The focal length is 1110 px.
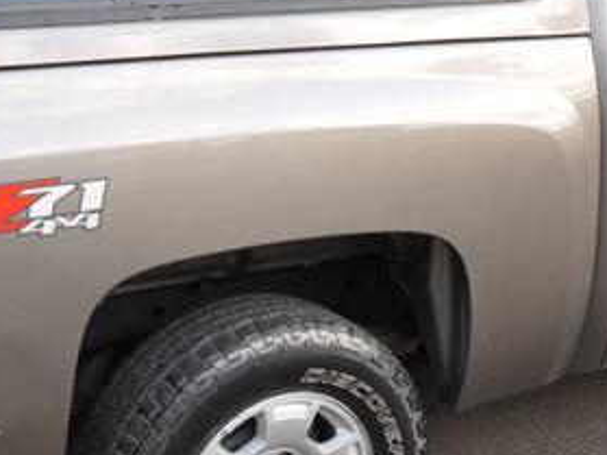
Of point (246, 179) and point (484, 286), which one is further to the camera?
point (484, 286)

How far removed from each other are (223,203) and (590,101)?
1.04 meters

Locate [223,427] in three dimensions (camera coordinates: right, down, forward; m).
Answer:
(-0.17, 0.42, 2.34)

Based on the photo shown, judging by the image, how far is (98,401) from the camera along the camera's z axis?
7.78ft

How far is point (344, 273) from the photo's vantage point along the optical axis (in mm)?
2946

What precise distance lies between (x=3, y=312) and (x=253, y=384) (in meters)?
0.54

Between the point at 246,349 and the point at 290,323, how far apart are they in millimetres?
133

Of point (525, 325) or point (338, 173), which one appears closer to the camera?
point (338, 173)

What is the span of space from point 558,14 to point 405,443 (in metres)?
1.10

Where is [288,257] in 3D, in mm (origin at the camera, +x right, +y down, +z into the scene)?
(-36, 70, 2593)

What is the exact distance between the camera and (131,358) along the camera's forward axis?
7.84 ft

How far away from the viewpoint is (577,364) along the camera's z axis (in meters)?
3.06

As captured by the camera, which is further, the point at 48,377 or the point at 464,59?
the point at 464,59

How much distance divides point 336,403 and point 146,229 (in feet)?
2.02

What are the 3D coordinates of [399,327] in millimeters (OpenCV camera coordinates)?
(258, 271, 3049)

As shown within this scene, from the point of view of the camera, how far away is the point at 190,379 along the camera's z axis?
7.47ft

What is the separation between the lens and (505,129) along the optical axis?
8.55 ft

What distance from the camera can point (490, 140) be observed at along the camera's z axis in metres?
2.58

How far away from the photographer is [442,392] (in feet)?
9.40

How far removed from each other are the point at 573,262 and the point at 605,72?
48cm

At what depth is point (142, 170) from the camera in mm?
2157
